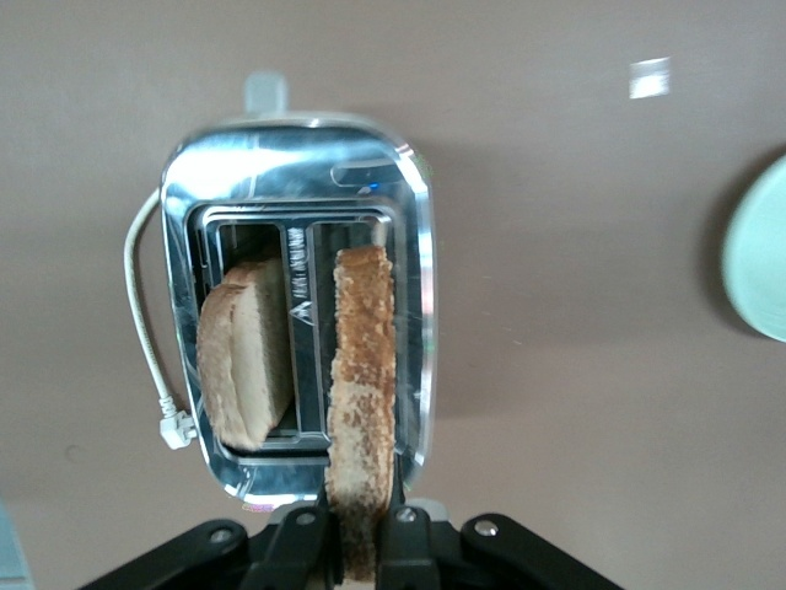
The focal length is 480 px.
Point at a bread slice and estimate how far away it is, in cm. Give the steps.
Location: (243, 361)
Endpoints: (236, 266), (252, 449)
Apparent span = √((252 − 236)² + (449 − 266)²) = 184 px
Real span ≈ 10.3 cm
Depth = focal length × real span / apparent span = 480 × 10.3 / 184 = 26.9 cm
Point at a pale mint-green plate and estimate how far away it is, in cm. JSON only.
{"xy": [754, 248], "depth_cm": 44.1}
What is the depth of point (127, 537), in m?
0.550
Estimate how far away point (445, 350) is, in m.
0.481
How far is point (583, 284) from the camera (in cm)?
46.1
